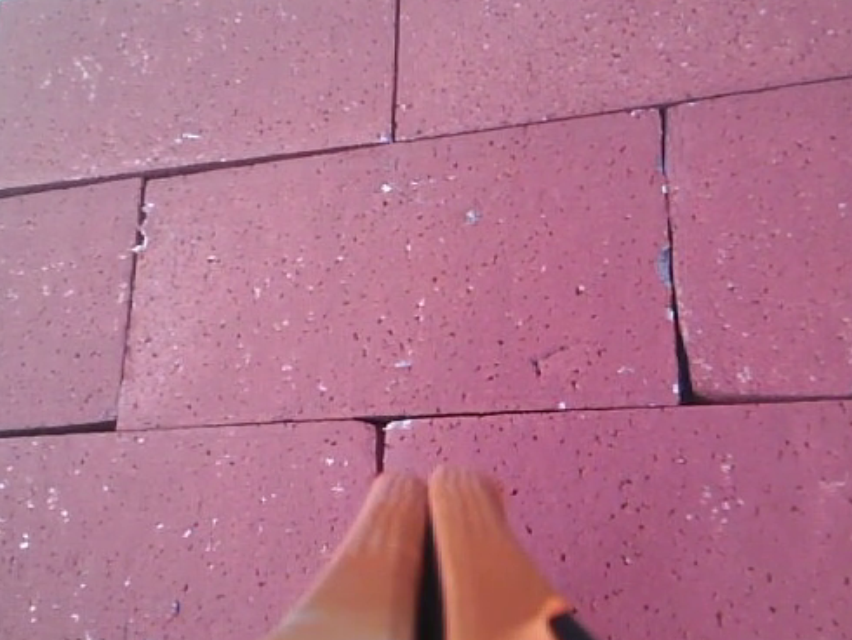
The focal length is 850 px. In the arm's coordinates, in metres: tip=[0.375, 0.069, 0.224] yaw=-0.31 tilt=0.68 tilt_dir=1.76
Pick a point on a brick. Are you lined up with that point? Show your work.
Brick: pixel (779, 560)
Going straight down, the gripper lands at: (622, 522)
Error right in the picture ≈ 0.050 m
Error up in the picture ≈ -0.010 m
Picture right, in the arm's axes = (cos(yaw), sin(yaw)) = (cos(-0.31), sin(-0.31)) = (0.952, -0.305)
Picture up, in the arm's axes = (-sin(yaw), cos(yaw)) = (0.305, 0.952)
Move = error right × picture right + error up × picture up = 0.050 × (0.952, -0.305) + (-0.010) × (0.305, 0.952) = (0.045, -0.025) m
Target = tip + move = (0.375, 0.069) + (0.045, -0.025) = (0.420, 0.044) m
Length of the move = √(0.045² + (-0.025)²) = 0.051 m
Lined up (within 0.02 m)? 0.051 ≥ 0.02, so no
